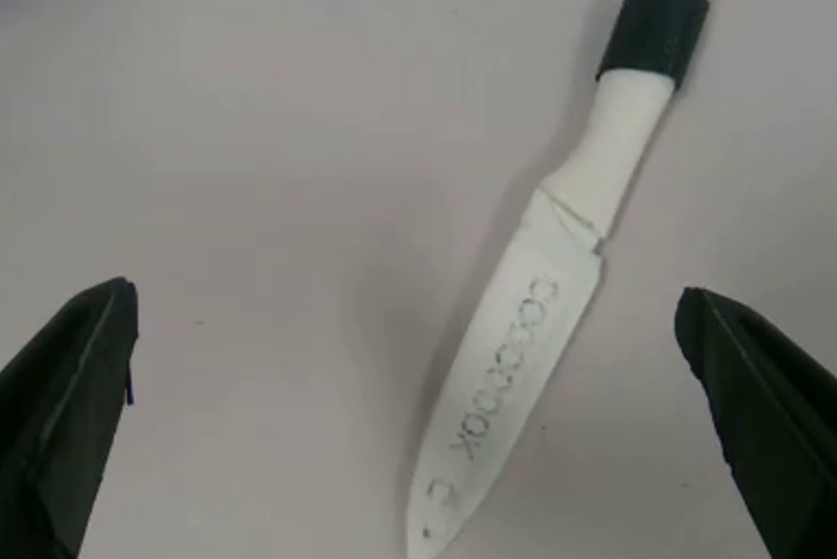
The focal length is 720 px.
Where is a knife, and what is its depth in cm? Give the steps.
Pixel: (537, 336)
Endpoints: (517, 227), (601, 266)
Span in the image = sqrt((601 - 517)**2 + (266 - 227)**2) = 93 px
True span ~ 2.9 cm
Depth = focal length * true span / span in the image = 720 * 2.9 / 93 = 22.5 cm
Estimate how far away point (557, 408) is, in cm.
22.5
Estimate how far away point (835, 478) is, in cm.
8.3
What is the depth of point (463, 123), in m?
0.240
